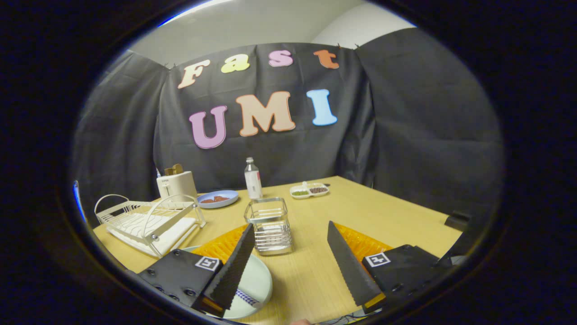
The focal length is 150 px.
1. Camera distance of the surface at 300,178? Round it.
~36 inches
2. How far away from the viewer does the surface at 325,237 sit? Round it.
~11 inches
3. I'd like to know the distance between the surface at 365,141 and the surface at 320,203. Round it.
~25 inches
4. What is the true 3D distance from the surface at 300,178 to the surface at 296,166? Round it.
~3 inches
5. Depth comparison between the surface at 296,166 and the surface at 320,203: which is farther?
the surface at 296,166
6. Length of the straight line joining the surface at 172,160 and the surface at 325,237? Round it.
~45 inches
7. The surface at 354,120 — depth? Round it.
~34 inches
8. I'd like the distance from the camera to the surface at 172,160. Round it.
~33 inches
